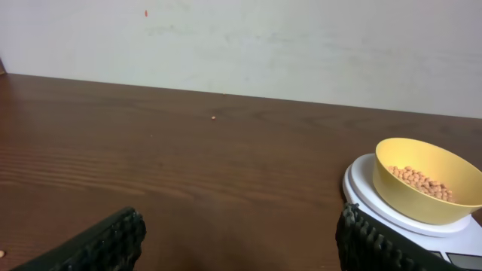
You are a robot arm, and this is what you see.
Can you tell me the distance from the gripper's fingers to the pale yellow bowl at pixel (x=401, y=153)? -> That's about 325 mm.
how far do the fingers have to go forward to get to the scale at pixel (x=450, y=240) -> It's 121 mm.
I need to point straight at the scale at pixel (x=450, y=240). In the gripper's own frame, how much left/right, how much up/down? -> Aligning the claw with the scale at pixel (x=450, y=240) in the gripper's frame takes 232 mm right and 151 mm down.
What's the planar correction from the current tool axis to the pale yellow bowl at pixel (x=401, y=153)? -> The gripper should go 218 mm right and 97 mm down.
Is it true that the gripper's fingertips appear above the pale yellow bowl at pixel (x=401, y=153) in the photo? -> No.
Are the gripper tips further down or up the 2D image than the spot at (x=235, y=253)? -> In the 2D image, the gripper tips appear further up.
